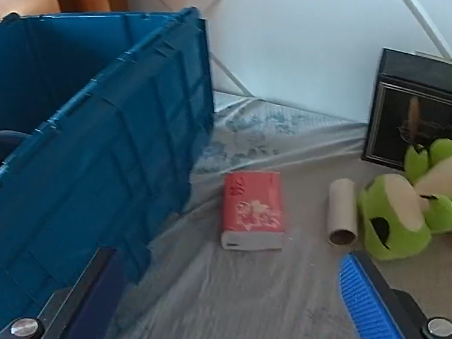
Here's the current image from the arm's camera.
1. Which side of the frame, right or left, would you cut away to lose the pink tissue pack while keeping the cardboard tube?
left
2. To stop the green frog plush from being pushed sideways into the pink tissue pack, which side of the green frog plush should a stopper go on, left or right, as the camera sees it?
left
